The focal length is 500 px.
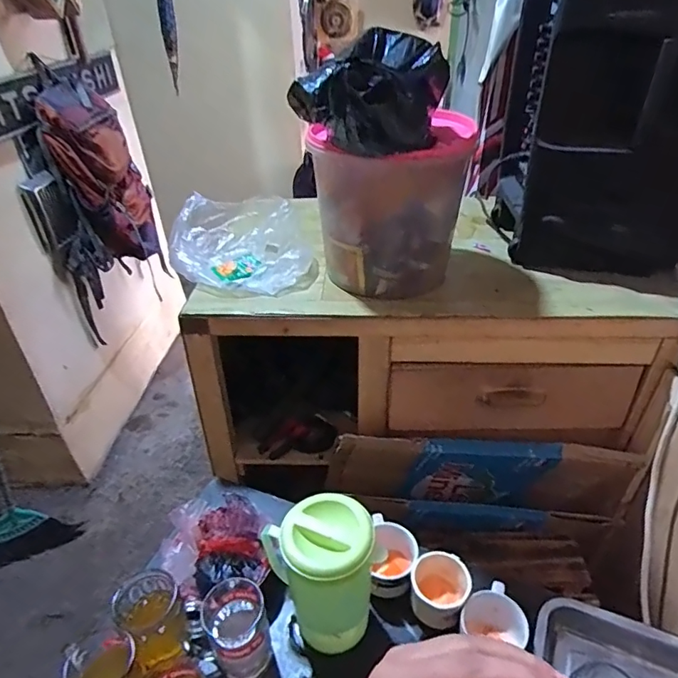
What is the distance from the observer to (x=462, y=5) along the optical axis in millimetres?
1456

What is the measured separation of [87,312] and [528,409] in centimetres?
168.4

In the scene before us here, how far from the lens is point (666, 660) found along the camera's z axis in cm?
63.5

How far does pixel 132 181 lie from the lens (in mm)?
1955

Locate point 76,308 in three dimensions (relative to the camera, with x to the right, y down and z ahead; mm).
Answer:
(-996, -115, 1909)

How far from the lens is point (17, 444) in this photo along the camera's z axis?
179.1 cm

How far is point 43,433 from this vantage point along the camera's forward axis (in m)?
1.835

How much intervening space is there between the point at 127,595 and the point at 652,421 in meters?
0.851

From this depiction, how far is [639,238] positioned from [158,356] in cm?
225.3

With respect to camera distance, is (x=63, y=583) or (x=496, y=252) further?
(x=63, y=583)

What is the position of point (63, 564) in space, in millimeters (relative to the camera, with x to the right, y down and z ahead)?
(-910, 744, 1660)

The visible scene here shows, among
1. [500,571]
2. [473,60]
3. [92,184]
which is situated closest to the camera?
[500,571]

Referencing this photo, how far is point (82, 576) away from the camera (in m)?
1.621

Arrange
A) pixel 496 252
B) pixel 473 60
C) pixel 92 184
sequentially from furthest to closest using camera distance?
pixel 92 184 > pixel 473 60 > pixel 496 252

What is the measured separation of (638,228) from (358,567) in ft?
2.295

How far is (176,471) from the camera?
1.992 m

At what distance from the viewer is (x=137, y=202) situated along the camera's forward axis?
197.5 centimetres

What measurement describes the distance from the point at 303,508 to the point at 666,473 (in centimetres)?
60.9

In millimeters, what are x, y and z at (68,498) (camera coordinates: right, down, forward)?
(-998, 589, 1852)

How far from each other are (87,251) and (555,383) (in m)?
1.684

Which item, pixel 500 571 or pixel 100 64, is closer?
pixel 500 571

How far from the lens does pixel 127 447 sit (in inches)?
81.22

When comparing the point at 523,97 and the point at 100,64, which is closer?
the point at 523,97
